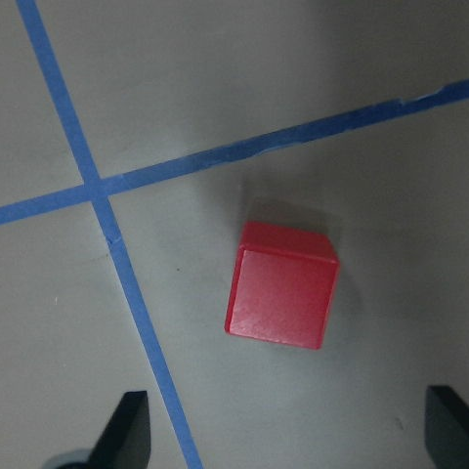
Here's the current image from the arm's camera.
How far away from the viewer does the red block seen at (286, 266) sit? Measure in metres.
0.212 metres

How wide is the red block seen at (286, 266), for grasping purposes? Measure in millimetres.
48 millimetres

